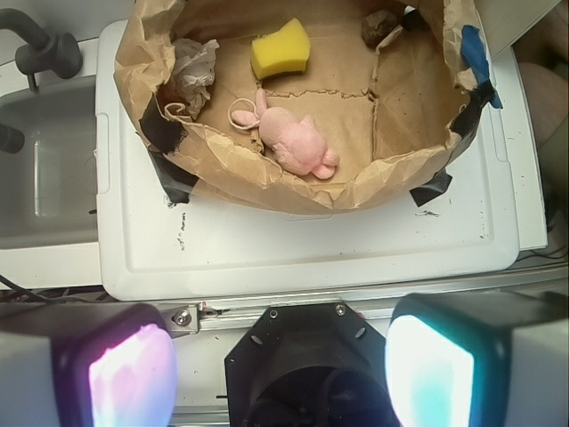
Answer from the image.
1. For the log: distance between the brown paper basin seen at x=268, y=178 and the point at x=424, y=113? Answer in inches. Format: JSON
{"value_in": 8.3}
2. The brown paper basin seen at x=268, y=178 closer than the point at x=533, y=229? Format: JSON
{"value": true}
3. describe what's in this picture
A robot gripper with glowing fingertips faces a taped brown paper bin on a white lid, holding a pink plush toy, a yellow foam-like block, a crumpled pale scrap and a small brown lump, with a grey sink off to the left.
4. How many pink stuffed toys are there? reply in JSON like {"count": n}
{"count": 1}
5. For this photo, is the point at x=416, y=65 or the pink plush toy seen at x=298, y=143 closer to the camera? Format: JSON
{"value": "pink plush toy seen at x=298, y=143"}
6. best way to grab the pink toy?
gently, around the middle of its body
